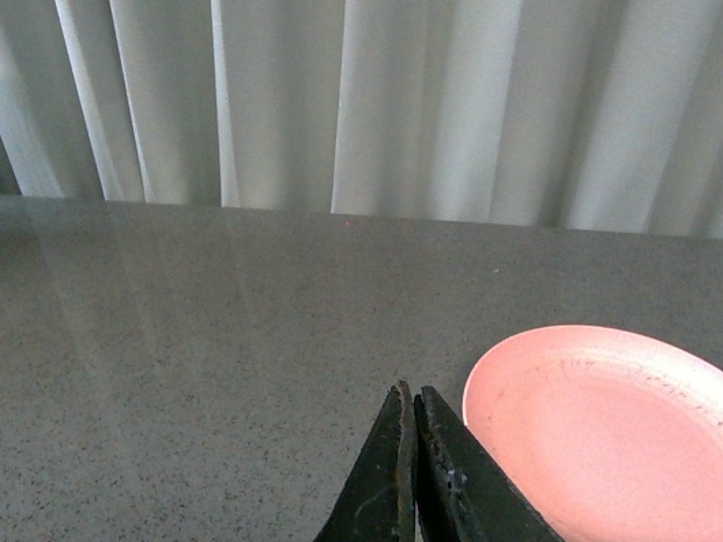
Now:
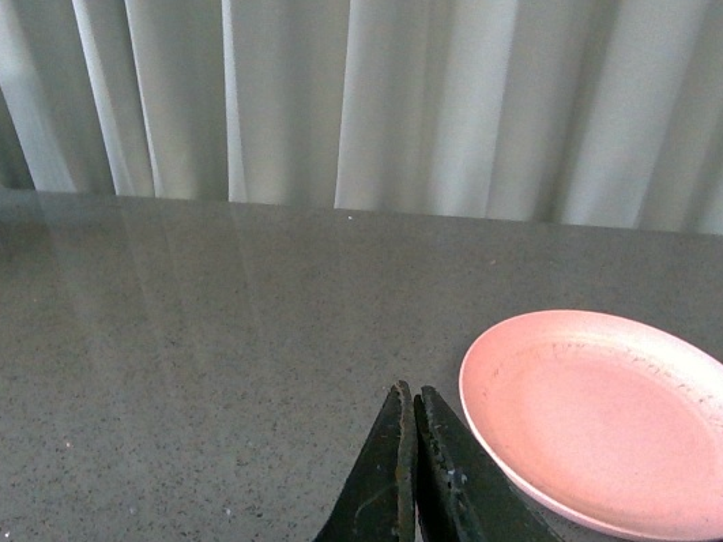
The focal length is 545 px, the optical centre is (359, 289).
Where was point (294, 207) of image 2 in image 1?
[289, 212]
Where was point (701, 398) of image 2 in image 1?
[720, 421]
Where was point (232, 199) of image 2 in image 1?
[224, 204]
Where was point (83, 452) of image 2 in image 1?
[61, 485]
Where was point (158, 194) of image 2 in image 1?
[148, 199]
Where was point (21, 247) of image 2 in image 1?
[4, 256]
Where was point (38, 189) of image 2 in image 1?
[24, 195]
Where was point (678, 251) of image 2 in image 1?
[689, 257]
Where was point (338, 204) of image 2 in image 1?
[335, 209]
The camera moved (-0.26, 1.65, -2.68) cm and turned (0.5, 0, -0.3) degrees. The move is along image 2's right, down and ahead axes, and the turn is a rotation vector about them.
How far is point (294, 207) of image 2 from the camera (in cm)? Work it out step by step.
In image 1: (289, 212)
Lens distortion: small
With the camera's turn undone = (289, 212) rotated by (-0.5, 0, 0.3) degrees = (289, 216)
Parallax in y = 216 - 207 = 9 px, too small to triangulate
Estimated depth ~ 77.0 cm
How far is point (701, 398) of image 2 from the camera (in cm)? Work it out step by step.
In image 1: (720, 421)
Lens distortion: small
With the camera's turn undone = (720, 421) rotated by (-0.5, 0, 0.3) degrees = (720, 428)
Parallax in y = 428 - 398 = 30 px
Pixels from centre = 428 - 289 = 139 px
Depth = (focal length * move down - pixels from centre * move ahead) / parallax = (545 * 1.65 - 139 * (-2.68)) / 30 = (899.25 - (-372.52)) / 30 = 1271.77 / 30 = 42.4 cm
